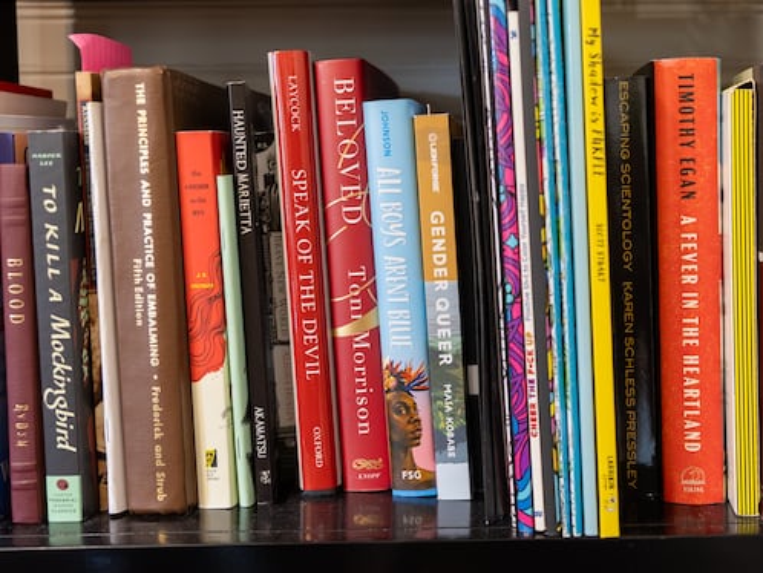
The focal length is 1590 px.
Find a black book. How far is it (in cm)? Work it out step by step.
Pixel: (635, 287)
Edges: (625, 78), (638, 504)
Size in the image = sqrt((638 - 625)^2 + (504 - 78)^2) = 426 px
Actual size: about 23.4 cm
Distance = focal length * actual size / size in the image = 1590 * 23.4 / 426 = 87.3 cm
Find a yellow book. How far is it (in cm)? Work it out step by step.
Pixel: (740, 299)
Edges: (737, 85), (743, 514)
Size in the image = sqrt((743 - 737)^2 + (514 - 85)^2) = 429 px
Actual size: about 23.0 cm
Distance = focal length * actual size / size in the image = 1590 * 23.0 / 429 = 85.2 cm
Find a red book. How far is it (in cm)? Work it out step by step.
Pixel: (305, 267)
Edges: (287, 52), (320, 491)
Size in the image = sqrt((320 - 287)^2 + (491 - 52)^2) = 440 px
Actual size: about 24.6 cm
Distance = focal length * actual size / size in the image = 1590 * 24.6 / 440 = 88.9 cm
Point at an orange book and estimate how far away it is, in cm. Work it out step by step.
Pixel: (690, 278)
Edges: (687, 57), (693, 501)
Size in the image = sqrt((693 - 687)^2 + (501 - 57)^2) = 444 px
Actual size: about 24.1 cm
Distance = focal length * actual size / size in the image = 1590 * 24.1 / 444 = 86.3 cm
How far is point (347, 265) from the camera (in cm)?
89.7
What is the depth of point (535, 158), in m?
0.82
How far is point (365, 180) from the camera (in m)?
0.89
